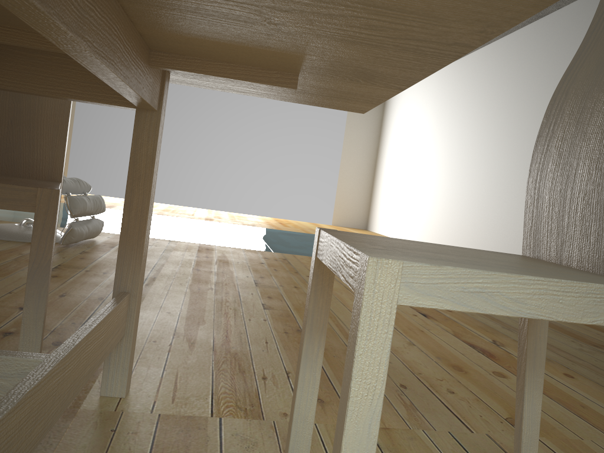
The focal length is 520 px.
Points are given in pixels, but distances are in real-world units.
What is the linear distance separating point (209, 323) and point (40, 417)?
120cm

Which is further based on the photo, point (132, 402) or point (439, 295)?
point (132, 402)

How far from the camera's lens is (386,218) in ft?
28.0

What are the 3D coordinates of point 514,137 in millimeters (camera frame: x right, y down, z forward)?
(2090, -724, 5138)

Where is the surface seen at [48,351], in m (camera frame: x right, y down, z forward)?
(-0.66, 0.37, 1.36)

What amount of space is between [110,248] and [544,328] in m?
2.80

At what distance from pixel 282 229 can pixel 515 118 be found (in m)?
3.06

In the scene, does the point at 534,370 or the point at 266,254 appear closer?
the point at 534,370

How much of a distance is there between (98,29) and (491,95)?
5.66 metres

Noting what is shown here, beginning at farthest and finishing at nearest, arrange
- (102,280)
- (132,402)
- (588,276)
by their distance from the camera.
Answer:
(102,280), (132,402), (588,276)

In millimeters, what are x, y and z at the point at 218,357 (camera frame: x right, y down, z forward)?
(-239, 419, 1496)

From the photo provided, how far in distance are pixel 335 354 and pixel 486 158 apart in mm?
4489

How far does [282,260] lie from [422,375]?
2244mm

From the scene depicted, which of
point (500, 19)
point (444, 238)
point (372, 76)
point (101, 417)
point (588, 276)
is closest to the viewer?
point (500, 19)

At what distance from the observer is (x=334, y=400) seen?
4.24 ft

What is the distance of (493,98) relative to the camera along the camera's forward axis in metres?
5.63

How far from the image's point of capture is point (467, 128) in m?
6.14

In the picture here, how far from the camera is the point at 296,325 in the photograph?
6.48 feet

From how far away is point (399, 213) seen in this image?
8004mm

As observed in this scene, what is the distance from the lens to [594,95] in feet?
2.80

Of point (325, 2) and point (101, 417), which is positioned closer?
point (325, 2)

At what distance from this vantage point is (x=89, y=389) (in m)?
1.17

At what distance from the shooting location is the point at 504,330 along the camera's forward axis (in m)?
2.40
